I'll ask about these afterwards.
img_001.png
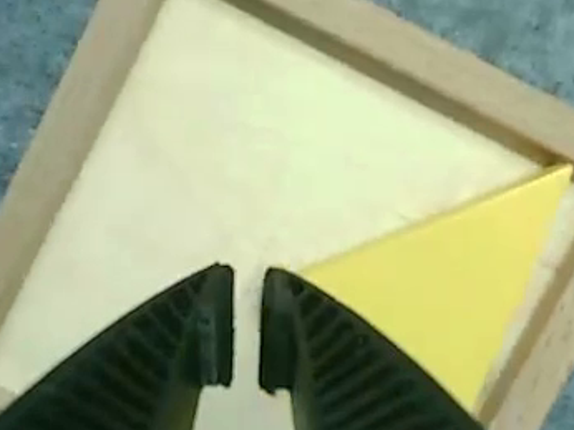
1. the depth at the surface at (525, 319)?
15.8 cm
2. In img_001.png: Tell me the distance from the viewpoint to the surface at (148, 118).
15.7 cm
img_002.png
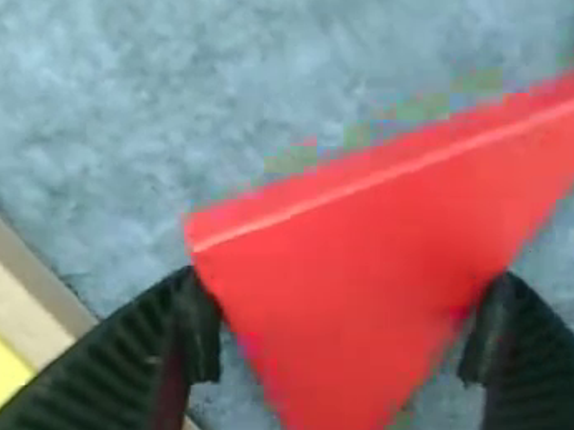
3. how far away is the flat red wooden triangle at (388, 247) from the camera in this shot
10.6 cm
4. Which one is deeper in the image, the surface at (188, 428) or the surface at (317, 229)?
the surface at (188, 428)
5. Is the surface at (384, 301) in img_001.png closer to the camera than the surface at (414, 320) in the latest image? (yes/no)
no
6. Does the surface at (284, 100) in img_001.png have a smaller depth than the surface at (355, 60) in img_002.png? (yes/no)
no
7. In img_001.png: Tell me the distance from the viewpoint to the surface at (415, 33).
14.7 cm
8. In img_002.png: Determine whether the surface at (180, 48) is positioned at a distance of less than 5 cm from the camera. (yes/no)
no
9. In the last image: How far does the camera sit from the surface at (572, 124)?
9.8 cm
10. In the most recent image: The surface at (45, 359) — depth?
12.1 cm
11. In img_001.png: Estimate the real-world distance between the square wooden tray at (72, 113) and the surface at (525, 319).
10.3 cm
